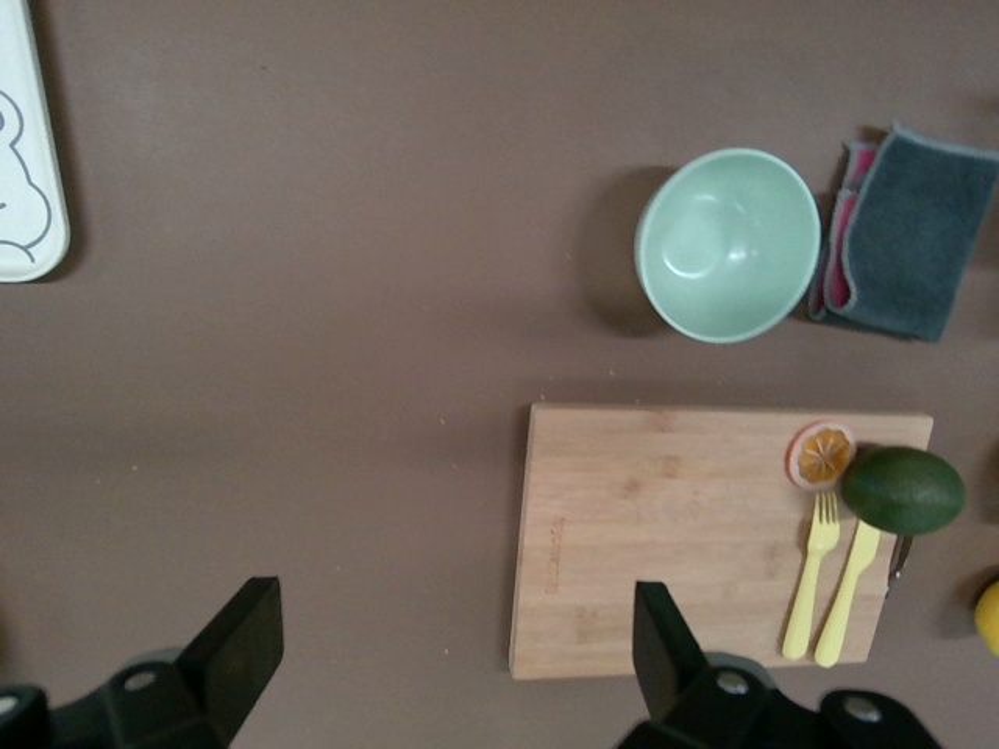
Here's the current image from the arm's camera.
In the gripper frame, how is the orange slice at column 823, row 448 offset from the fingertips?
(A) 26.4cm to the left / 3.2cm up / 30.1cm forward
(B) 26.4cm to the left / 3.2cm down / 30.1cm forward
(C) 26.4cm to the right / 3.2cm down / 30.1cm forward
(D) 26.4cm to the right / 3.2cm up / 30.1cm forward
(C)
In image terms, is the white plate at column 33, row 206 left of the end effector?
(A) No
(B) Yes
(B)
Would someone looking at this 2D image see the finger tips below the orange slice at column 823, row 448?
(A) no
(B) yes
(B)
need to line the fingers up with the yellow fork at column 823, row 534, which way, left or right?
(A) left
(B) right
(B)
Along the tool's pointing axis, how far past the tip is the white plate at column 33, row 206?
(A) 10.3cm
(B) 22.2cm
(B)
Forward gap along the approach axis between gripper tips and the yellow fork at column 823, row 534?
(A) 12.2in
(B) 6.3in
(A)
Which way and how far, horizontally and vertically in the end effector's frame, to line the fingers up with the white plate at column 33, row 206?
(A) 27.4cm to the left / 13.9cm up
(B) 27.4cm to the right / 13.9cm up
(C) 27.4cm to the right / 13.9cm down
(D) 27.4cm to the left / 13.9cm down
(A)
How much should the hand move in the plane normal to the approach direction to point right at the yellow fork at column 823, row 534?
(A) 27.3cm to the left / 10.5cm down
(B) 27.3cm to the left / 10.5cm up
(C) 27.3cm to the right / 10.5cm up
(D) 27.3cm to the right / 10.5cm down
(D)
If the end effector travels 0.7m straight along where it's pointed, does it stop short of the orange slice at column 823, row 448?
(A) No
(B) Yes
(A)
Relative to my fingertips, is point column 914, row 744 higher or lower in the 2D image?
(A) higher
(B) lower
(B)
